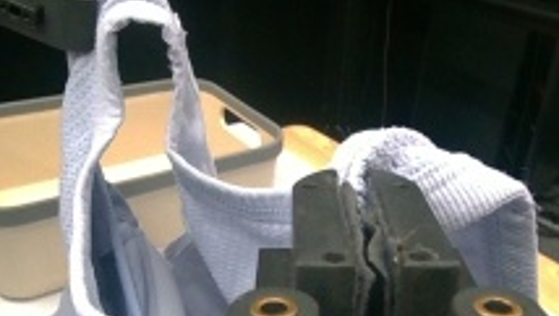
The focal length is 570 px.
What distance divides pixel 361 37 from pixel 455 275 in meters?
1.543

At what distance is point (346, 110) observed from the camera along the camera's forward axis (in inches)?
65.25

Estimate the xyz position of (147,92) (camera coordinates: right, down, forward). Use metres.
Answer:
(-0.141, -0.070, 0.621)

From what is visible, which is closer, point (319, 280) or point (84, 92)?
point (319, 280)

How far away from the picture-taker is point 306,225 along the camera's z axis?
8.7 cm

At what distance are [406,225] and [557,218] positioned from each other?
6.567 ft

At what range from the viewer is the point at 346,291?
7.6cm

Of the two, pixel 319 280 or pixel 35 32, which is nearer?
pixel 319 280

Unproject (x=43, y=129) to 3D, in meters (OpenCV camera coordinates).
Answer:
(-0.233, -0.028, 0.573)

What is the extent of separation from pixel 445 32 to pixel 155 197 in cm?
124.8

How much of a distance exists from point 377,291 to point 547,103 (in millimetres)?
1585

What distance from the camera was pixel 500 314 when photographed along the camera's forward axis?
2.69 inches

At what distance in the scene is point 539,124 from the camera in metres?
1.522

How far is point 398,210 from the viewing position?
0.088 meters

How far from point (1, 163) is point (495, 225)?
1.801 ft

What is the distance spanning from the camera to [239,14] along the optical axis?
146.1 cm

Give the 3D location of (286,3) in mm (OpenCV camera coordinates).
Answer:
(19, -408, 1524)

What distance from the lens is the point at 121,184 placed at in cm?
42.9

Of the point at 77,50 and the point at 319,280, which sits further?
the point at 77,50

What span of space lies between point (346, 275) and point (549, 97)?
159.0 centimetres

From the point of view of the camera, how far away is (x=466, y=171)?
0.104 metres
